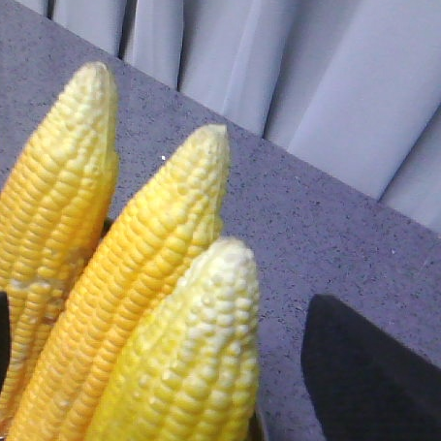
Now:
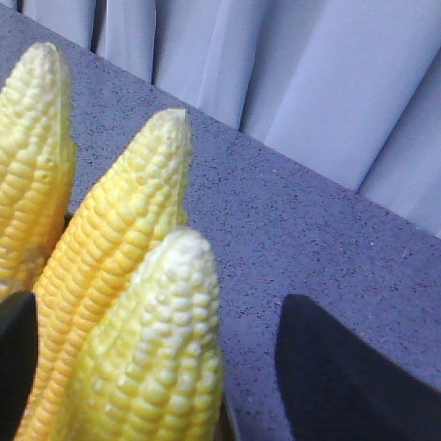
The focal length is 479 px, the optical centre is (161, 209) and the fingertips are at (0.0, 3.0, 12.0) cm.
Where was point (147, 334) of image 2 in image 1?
[191, 334]
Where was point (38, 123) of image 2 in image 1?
[87, 136]
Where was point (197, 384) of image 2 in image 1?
[235, 381]
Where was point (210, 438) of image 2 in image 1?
[244, 432]
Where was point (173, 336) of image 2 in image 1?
[216, 336]
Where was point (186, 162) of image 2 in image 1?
[224, 174]
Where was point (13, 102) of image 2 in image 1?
[65, 116]
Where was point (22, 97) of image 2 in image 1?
[74, 112]
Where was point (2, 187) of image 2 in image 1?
[51, 193]
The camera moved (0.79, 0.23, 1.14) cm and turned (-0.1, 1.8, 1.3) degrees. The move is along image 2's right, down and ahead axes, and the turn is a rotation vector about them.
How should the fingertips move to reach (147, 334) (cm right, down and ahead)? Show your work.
Same point in image 1: (191, 334)
Lens distortion: small
Without the rotation = (191, 334) rotated by (0.1, -1.8, -1.3) degrees = (179, 332)
Disparity in x = 179 − 147 = 32 px
Pixels from centre = 179 − 161 = 18 px
Depth = (focal length × move right − pixels from centre × move ahead) / disparity = (479 × 0.79 − 18 × 1.14) / 32 = (378.41 − 20.52) / 32 = 357.89 / 32 = 11.2 cm
Right of the camera = (x − centre x) × depth / focal length = (147 − 161) × 11.2 / 479 = -0.3 cm
Down from the camera = (y − centre y) × depth / focal length = (334 − 209) × 11.2 / 479 = 2.9 cm
From the fingertips = (right, down, depth) − fingertips = (-0.3, 2.9, 11.2) − (0.0, 3.0, 12.0) = (-0.3, -0.1, -0.8) cm
Would closing now pinch that exact spot? yes
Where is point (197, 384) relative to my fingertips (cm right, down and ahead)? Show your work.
Same point in image 1: (235, 381)
Lens distortion: small
Without the rotation = (235, 381) rotated by (0.1, -1.8, -1.3) degrees = (223, 378)
Disparity in x = 223 − 197 = 26 px
Pixels from centre = 223 − 161 = 62 px
Depth = (focal length × move right − pixels from centre × move ahead) / disparity = (479 × 0.79 − 62 × 1.14) / 26 = (378.41 − 70.68) / 26 = 307.73 / 26 = 11.8 cm
Right of the camera = (x − centre x) × depth / focal length = (197 − 161) × 11.8 / 479 = 0.9 cm
Down from the camera = (y − centre y) × depth / focal length = (384 − 209) × 11.8 / 479 = 4.3 cm
From the fingertips = (right, down, depth) − fingertips = (0.9, 4.3, 11.8) − (0.0, 3.0, 12.0) = (0.9, 1.3, -0.2) cm
Would closing now pinch that exact spot? maybe
